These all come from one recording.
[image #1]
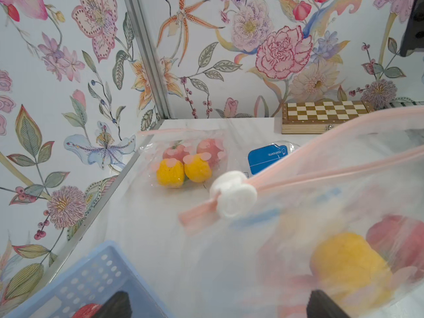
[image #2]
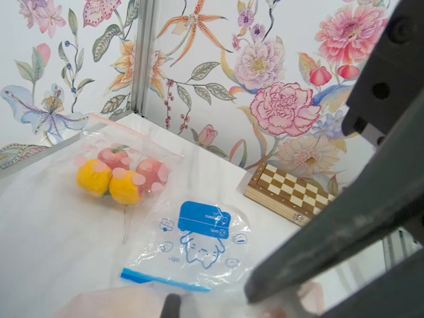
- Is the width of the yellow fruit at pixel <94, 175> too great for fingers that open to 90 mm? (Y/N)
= N.
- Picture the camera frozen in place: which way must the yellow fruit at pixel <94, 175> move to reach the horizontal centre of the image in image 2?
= right
